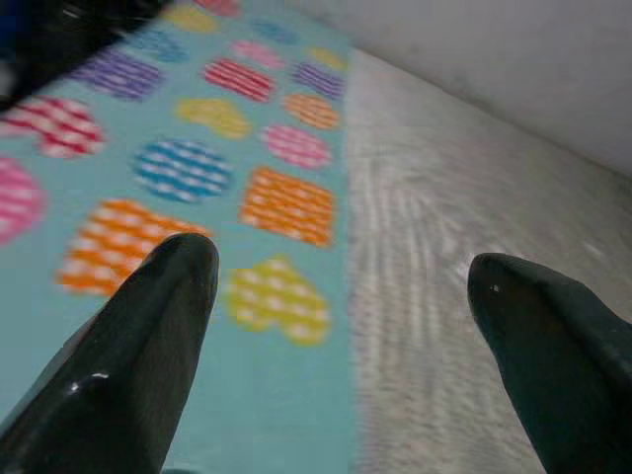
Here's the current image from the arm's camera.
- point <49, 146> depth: 49 centimeters.
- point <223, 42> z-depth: 90 centimeters.
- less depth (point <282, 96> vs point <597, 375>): Point <597, 375>.
